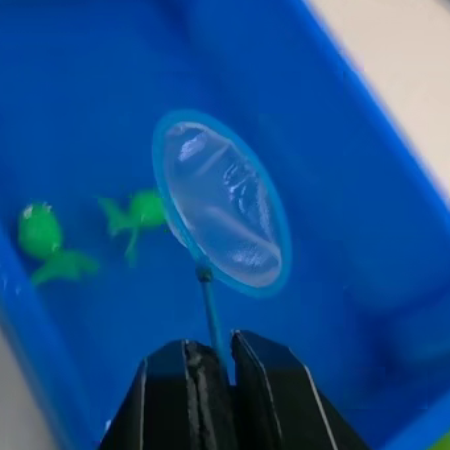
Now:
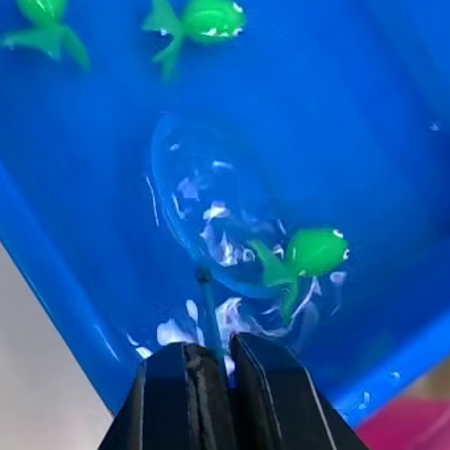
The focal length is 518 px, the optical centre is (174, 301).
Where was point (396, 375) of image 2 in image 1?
out of view
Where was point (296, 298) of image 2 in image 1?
hidden
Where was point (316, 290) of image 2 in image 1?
hidden
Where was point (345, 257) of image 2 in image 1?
hidden
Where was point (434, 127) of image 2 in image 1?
[357, 300]
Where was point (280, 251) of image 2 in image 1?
hidden
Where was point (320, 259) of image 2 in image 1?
hidden
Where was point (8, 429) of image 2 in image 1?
out of view
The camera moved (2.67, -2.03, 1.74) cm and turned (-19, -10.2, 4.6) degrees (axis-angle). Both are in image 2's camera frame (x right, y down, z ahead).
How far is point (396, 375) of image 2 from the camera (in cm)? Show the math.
Same point in image 1: out of view, so can't triangulate
Estimated depth ≈ 12.8 cm
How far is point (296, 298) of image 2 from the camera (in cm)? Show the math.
Same point in image 1: hidden, so can't triangulate
Estimated depth ≈ 18.4 cm
